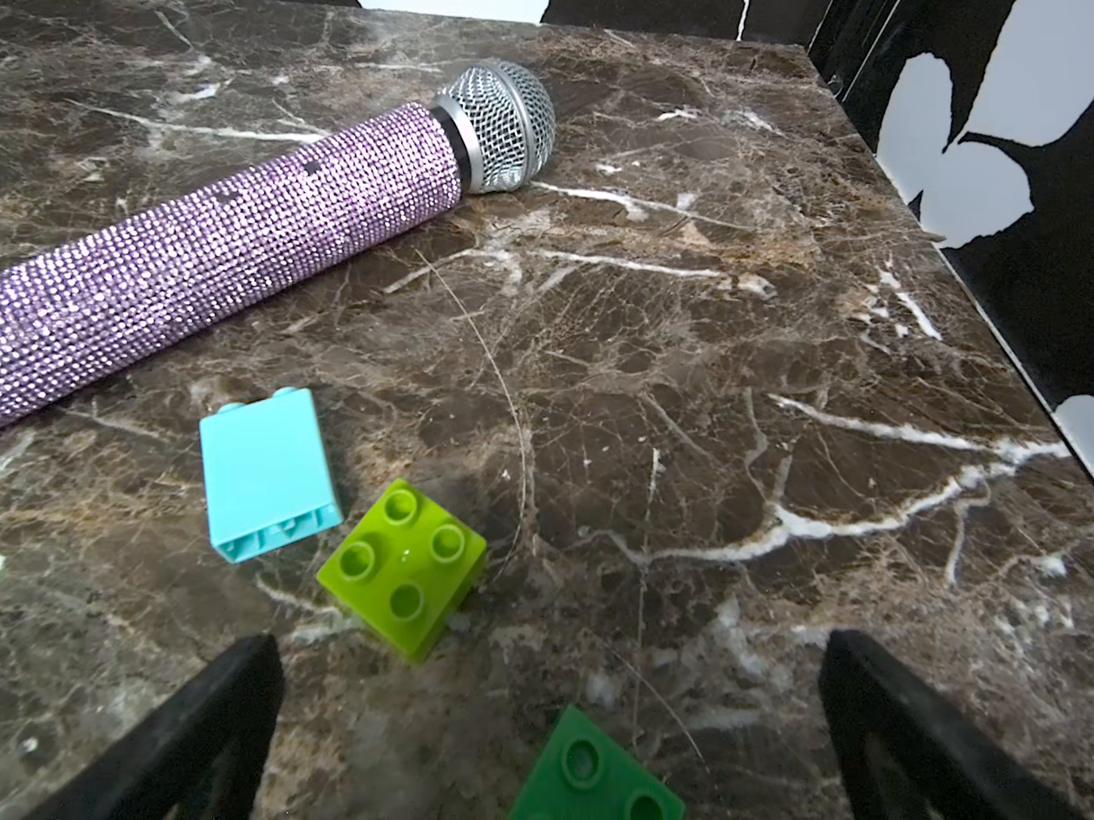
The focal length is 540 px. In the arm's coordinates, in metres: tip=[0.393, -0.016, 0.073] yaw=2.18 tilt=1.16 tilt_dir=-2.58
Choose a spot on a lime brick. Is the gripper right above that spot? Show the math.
Lime brick: pixel (403, 570)
Where the gripper would land: (515, 717)
Error right in the image ≈ -0.032 m
Error up in the image ≈ 0.027 m
Image right, in the arm's axes = (cos(yaw), sin(yaw)) = (cos(2.18), sin(2.18)) = (-0.572, 0.820)
Image up, in the arm's axes = (-sin(yaw), cos(yaw)) = (-0.820, -0.572)
Move = error right · image right + error up · image up = -0.032 · (-0.572, 0.820) + 0.027 · (-0.820, -0.572) = (-0.004, -0.042) m
Goal = tip + move = (0.393, -0.016) + (-0.004, -0.042) = (0.389, -0.058) m
Distance to move = √((-0.004)² + (-0.042)²) = 0.042 m
Lined up (within 0.02 m)? 0.042 ≥ 0.02, so no
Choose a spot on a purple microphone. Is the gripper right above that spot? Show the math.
Purple microphone: pixel (152, 288)
Where the gripper would land: (515, 717)
Error right in the image ≈ -0.119 m
Error up in the image ≈ 0.098 m
Image right, in the arm's axes = (cos(yaw), sin(yaw)) = (cos(2.18), sin(2.18)) = (-0.572, 0.820)
Image up, in the arm's axes = (-sin(yaw), cos(yaw)) = (-0.820, -0.572)
Move = error right · image right + error up · image up = -0.119 · (-0.572, 0.820) + 0.098 · (-0.820, -0.572) = (-0.012, -0.154) m
Goal = tip + move = (0.393, -0.016) + (-0.012, -0.154) = (0.381, -0.170) m
Distance to move = √((-0.012)² + (-0.154)²) = 0.154 m
Lined up (within 0.02 m)? 0.154 ≥ 0.02, so no
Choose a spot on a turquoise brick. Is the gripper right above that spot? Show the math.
Turquoise brick: pixel (269, 480)
Where the gripper would land: (515, 717)
Error right in the image ≈ -0.074 m
Error up in the image ≈ 0.049 m
Image right, in the arm's axes = (cos(yaw), sin(yaw)) = (cos(2.18), sin(2.18)) = (-0.572, 0.820)
Image up, in the arm's axes = (-sin(yaw), cos(yaw)) = (-0.820, -0.572)
Move = error right · image right + error up · image up = -0.074 · (-0.572, 0.820) + 0.049 · (-0.820, -0.572) = (0.002, -0.089) m
Goal = tip + move = (0.393, -0.016) + (0.002, -0.089) = (0.395, -0.105) m
Distance to move = √(0.002² + (-0.089)²) = 0.089 m
Lined up (within 0.02 m)? 0.089 ≥ 0.02, so no
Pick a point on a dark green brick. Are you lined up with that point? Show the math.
Dark green brick: pixel (592, 775)
Where the gripper would land: (515, 717)
Error right in the image ≈ 0.017 m
Error up in the image ≈ -0.013 m
Image right, in the arm's axes = (cos(yaw), sin(yaw)) = (cos(2.18), sin(2.18)) = (-0.572, 0.820)
Image up, in the arm's axes = (-sin(yaw), cos(yaw)) = (-0.820, -0.572)
Move = error right · image right + error up · image up = 0.017 · (-0.572, 0.820) + (-0.013) · (-0.820, -0.572) = (0.001, 0.021) m
Goal = tip + move = (0.393, -0.016) + (0.001, 0.021) = (0.394, 0.005) m
Distance to move = √(0.001² + 0.021²) = 0.021 m
Lined up (within 0.02 m)? 0.021 ≥ 0.02, so no
